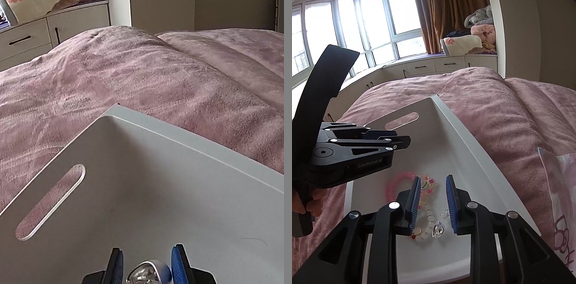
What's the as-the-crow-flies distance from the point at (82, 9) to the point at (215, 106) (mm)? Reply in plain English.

I'd say 1303 mm.

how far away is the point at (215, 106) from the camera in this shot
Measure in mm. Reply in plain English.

Roughly 284 mm from the viewpoint.

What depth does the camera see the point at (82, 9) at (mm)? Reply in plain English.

It's 1254 mm away.

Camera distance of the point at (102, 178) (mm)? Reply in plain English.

Looks like 214 mm.

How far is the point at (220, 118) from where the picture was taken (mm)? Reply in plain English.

The point at (220, 118) sits about 270 mm away.

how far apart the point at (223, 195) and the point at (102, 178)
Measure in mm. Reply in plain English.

~106 mm

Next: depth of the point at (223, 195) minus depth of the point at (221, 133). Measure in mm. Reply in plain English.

Looks like -89 mm.

